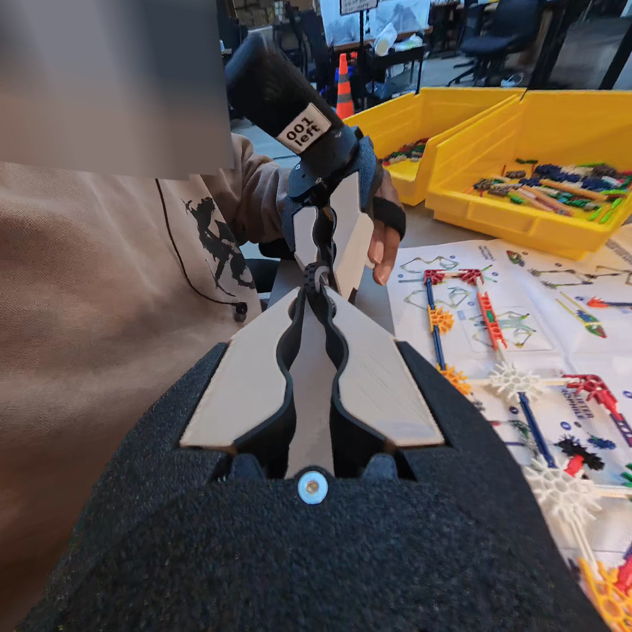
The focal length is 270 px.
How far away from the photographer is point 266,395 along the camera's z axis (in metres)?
0.075

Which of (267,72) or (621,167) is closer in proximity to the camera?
(267,72)

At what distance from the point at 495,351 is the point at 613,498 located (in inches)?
4.66

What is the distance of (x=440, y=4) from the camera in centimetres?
413.2

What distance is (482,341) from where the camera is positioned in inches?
10.25

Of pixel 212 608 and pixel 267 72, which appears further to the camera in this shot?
pixel 267 72

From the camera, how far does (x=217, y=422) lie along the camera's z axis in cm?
6.8

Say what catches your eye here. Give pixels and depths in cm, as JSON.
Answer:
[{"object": "instruction sheet", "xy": [533, 307], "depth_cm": 27.9}, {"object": "beige hoodie", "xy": [102, 307], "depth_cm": 16.5}, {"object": "small black toy wheel", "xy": [313, 277], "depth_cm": 15.3}]

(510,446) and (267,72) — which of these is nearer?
(267,72)

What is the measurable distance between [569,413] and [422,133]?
66.0cm

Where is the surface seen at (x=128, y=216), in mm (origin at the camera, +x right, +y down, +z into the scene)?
(-138, -73, 195)

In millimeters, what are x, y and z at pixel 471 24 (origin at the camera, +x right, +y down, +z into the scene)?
(1692, -3175, 2891)

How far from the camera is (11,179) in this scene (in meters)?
0.136

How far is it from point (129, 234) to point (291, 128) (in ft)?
0.484

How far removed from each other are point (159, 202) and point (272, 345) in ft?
0.692

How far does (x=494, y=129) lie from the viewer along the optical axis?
1.384ft

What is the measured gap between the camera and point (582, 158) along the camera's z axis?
1.450 ft

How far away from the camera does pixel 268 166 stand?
37.5cm
